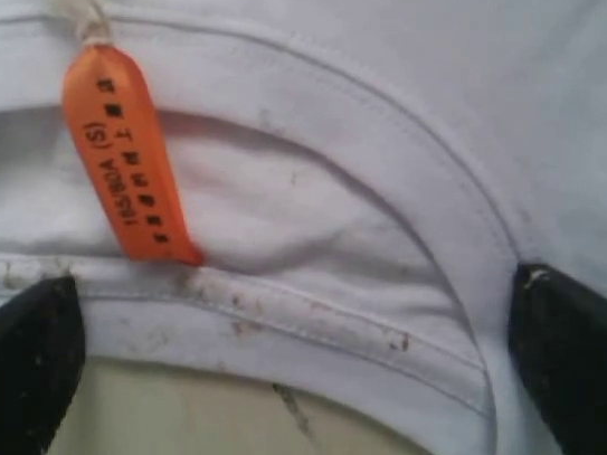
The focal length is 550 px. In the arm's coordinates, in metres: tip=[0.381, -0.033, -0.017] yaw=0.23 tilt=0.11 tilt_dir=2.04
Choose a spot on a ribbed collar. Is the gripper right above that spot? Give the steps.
Ribbed collar: pixel (381, 135)
Spot straight below the gripper: (296, 313)
Error right in the image ≈ 0.017 m
Error up in the image ≈ 0.040 m
Image right, in the arm's axes = (cos(yaw), sin(yaw)) = (cos(0.23), sin(0.23)) = (0.974, 0.228)
Image up, in the arm's axes = (-sin(yaw), cos(yaw)) = (-0.228, 0.974)
Move = error right * image right + error up * image up = 0.017 * (0.974, 0.228) + 0.040 * (-0.228, 0.974) = (0.007, 0.043) m
Goal = tip + move = (0.381, -0.033) + (0.007, 0.043) = (0.388, 0.010) m
Distance to move = sqrt(0.007^2 + 0.043^2) = 0.044 m
Lined up (within 0.02 m)? 0.044 >= 0.02, so no
